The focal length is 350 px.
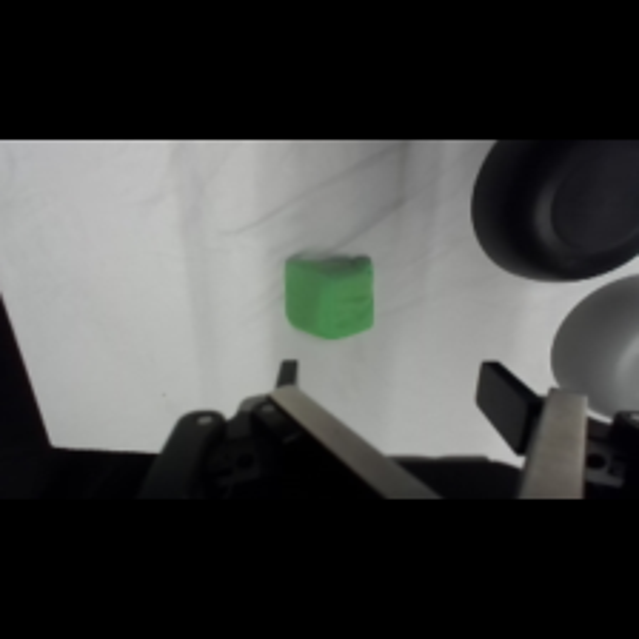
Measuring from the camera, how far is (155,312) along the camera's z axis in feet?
1.39

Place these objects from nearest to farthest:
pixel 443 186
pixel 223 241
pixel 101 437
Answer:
pixel 443 186
pixel 223 241
pixel 101 437

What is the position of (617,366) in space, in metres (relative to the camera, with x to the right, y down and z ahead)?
(0.304, 0.044, 0.353)

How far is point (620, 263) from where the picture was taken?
31.9 centimetres

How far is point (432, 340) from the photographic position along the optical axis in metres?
0.41

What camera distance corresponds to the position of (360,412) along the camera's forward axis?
0.46 m

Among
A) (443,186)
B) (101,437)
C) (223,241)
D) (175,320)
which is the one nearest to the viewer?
(443,186)

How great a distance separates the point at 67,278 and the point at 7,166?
0.13m

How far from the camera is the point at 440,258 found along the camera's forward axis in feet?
1.24

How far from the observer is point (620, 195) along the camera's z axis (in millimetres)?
287

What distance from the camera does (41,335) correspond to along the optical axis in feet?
1.46

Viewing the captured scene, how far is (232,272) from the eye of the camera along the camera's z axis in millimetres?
399

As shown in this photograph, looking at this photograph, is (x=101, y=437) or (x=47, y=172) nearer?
(x=47, y=172)

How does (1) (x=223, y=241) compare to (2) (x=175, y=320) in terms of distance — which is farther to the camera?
(2) (x=175, y=320)

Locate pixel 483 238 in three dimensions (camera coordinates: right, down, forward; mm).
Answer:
(169, -89, 358)

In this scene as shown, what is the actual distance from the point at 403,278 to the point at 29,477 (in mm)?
615

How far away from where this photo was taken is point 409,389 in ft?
1.44

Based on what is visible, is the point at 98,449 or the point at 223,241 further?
the point at 98,449

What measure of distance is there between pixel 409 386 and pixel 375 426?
0.07 meters

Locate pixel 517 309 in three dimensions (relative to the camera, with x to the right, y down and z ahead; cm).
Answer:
(22.5, -1.6, 39.4)

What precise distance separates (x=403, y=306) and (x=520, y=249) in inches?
5.10

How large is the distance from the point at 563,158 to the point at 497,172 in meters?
0.05

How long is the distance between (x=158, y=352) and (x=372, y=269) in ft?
0.95
